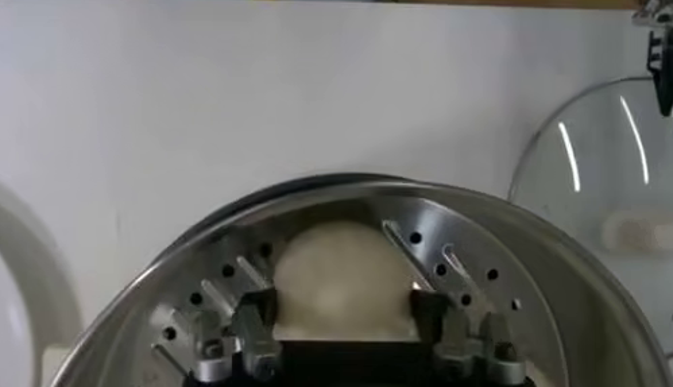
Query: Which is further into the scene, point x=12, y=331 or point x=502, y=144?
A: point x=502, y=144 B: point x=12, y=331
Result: A
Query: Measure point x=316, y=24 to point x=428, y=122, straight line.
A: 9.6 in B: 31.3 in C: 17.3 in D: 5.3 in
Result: D
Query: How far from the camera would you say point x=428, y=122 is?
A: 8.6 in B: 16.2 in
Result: B
